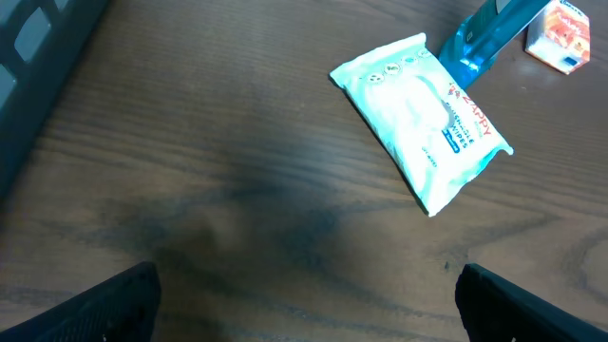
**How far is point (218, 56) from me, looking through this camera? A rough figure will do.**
23 centimeters

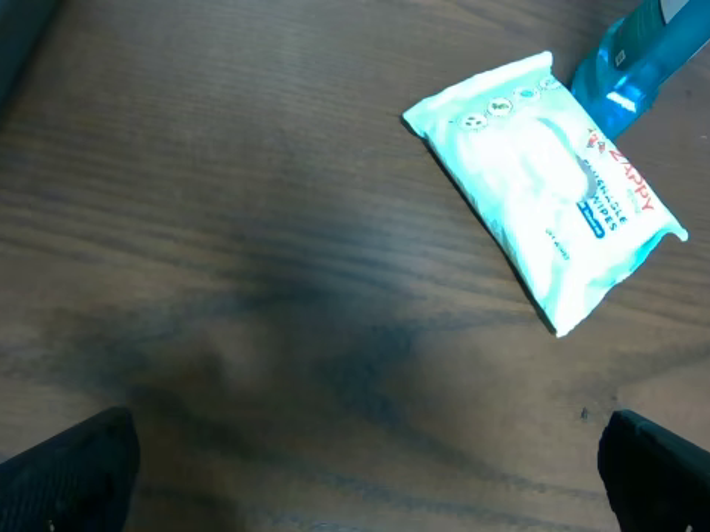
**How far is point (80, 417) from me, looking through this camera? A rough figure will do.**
17 centimeters

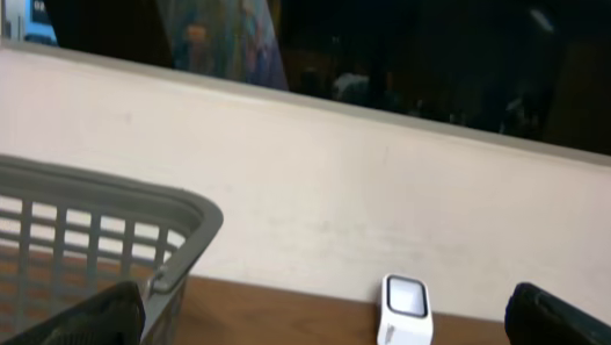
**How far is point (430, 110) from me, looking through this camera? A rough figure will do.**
71 centimeters

